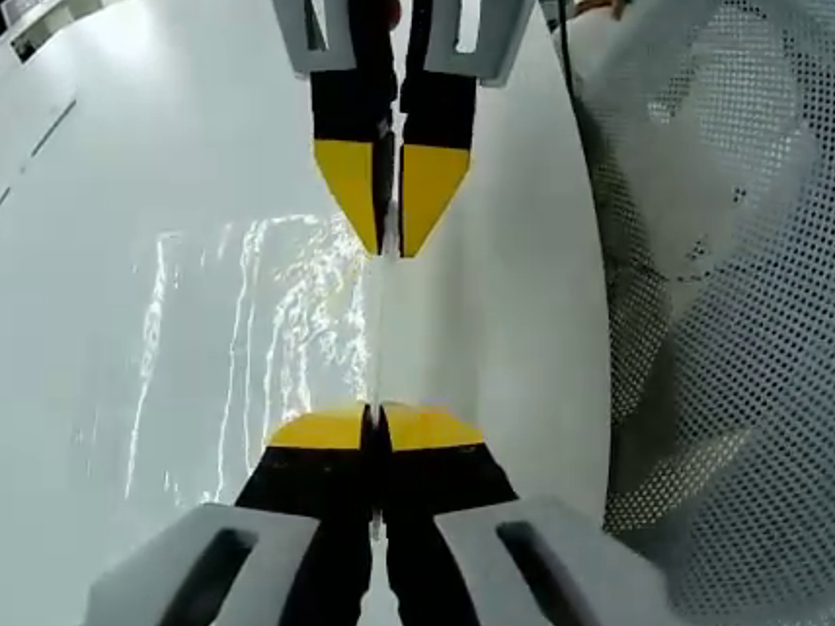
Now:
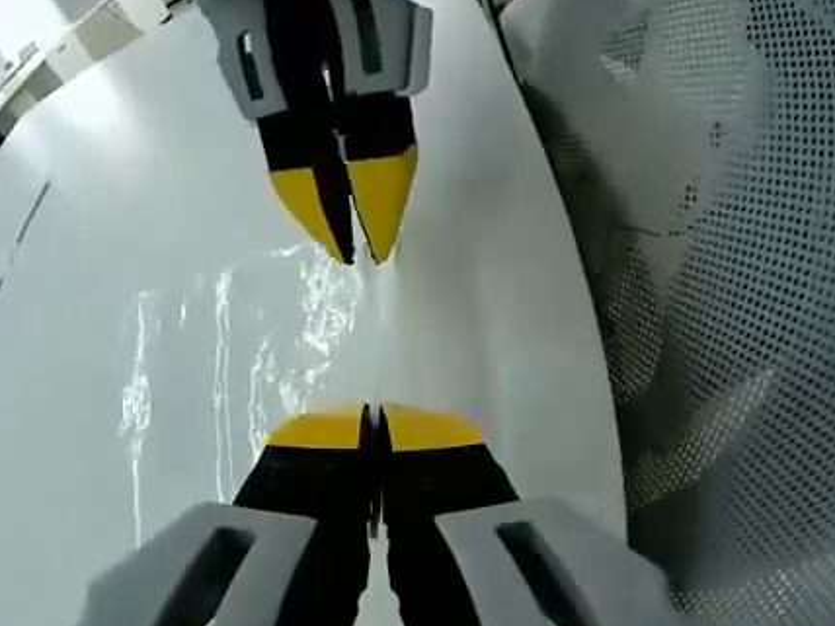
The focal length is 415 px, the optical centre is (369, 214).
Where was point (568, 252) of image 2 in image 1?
[591, 275]
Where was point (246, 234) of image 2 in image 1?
[277, 192]
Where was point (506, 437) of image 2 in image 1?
[503, 440]
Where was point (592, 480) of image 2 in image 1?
[574, 496]
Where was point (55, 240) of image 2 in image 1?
[73, 160]
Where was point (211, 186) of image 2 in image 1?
[248, 136]
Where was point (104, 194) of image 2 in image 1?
[132, 123]
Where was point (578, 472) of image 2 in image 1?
[563, 486]
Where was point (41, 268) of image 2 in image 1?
[54, 185]
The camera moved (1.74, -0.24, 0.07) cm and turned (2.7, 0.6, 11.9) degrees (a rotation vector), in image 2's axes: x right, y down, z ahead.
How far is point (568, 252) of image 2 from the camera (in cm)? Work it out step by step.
Match in image 1: (591, 275)
Lens distortion: too large to triangulate
Depth by eye ≈ 17.8 cm
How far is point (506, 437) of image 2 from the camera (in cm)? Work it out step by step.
Match in image 1: (503, 440)
Lens distortion: too large to triangulate
Depth by eye ≈ 13.8 cm
